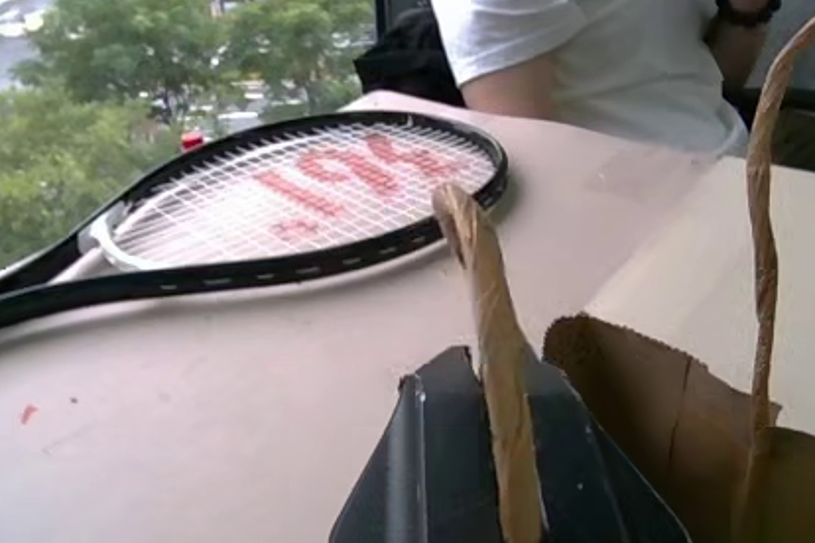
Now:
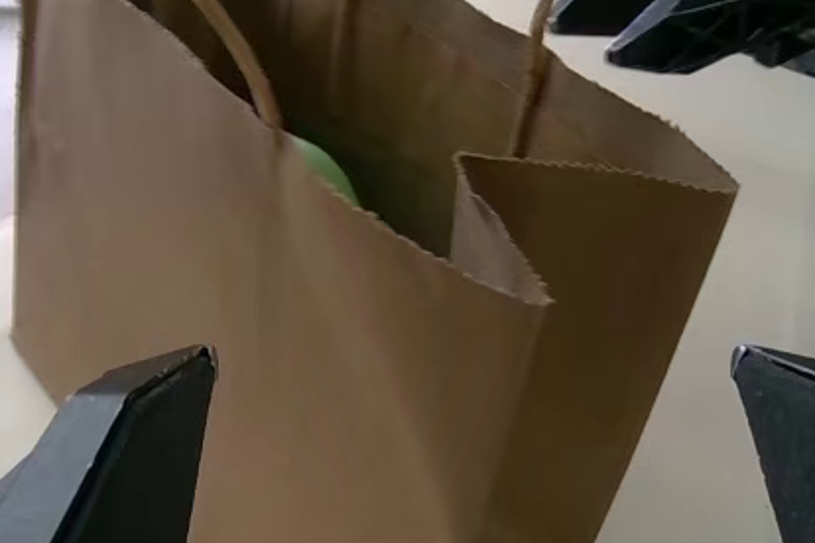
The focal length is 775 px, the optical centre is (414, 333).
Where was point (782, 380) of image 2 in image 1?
on the gripper
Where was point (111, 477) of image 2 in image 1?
on the gripper
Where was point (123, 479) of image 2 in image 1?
on the gripper
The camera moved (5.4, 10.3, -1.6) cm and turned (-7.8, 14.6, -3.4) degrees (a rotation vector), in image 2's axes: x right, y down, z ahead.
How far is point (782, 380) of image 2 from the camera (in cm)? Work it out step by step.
Same point in image 1: it moves with the camera, so can't triangulate
Depth ≈ 9.3 cm
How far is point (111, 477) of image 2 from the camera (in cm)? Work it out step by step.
Same point in image 1: it moves with the camera, so can't triangulate
Depth ≈ 6.9 cm
